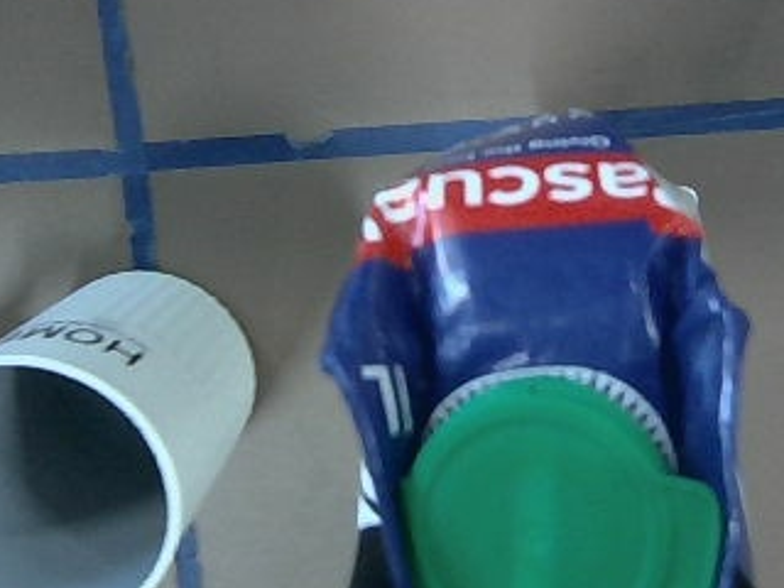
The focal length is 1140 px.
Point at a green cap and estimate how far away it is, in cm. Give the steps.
Location: (562, 547)
Edge pixels: (413, 546), (715, 498)
Apparent size = √((715 - 413)² + (546 - 498)²) = 306 px
Actual size ≈ 3.4 cm
Depth = focal length × actual size / apparent size = 1140 × 3.4 / 306 = 12.7 cm
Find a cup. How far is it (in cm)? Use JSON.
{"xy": [45, 461], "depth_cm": 38.6}
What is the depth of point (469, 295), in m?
0.141
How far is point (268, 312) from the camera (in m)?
0.400
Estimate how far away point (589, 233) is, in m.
0.144
